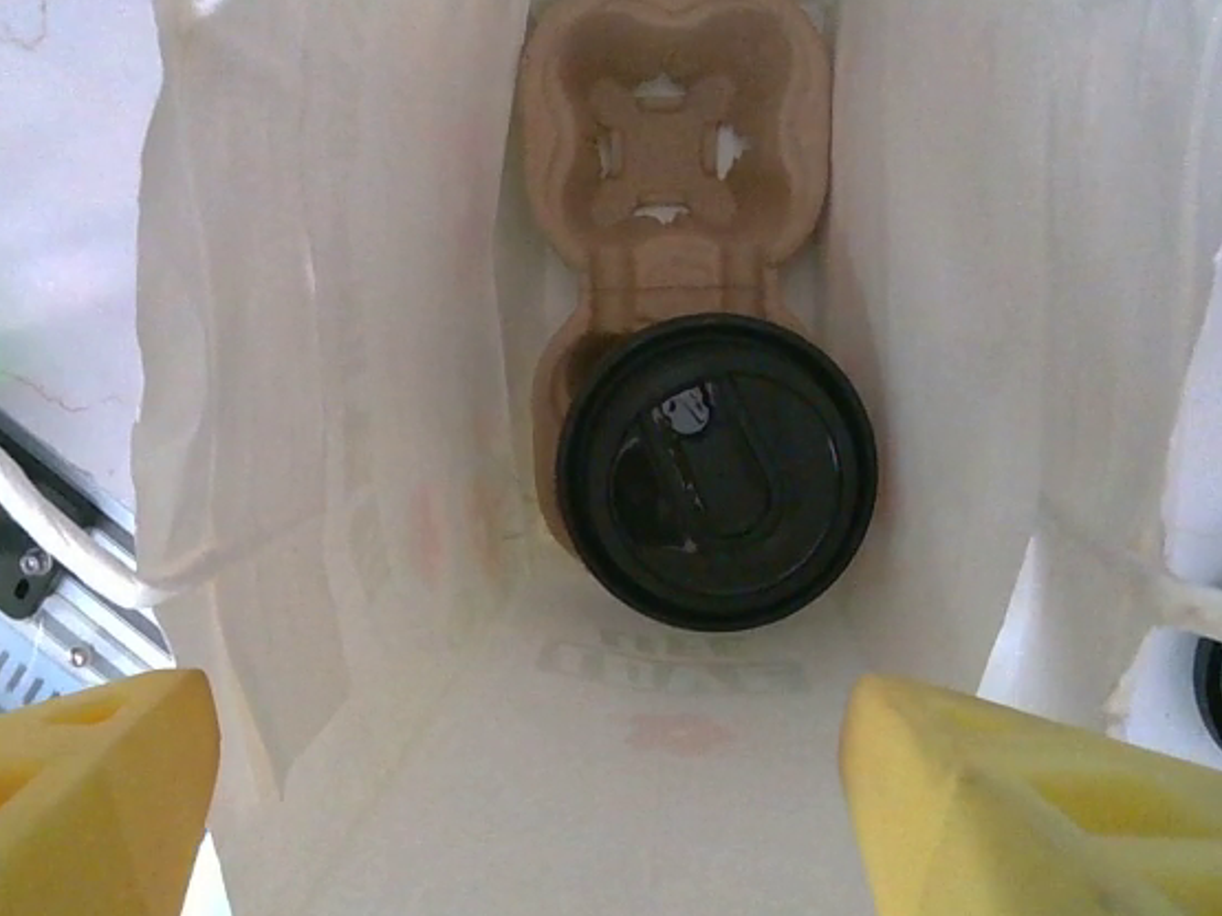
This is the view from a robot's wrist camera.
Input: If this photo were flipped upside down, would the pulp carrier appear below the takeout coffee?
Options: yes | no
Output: yes
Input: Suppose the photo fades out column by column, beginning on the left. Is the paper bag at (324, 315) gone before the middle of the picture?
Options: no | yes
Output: yes
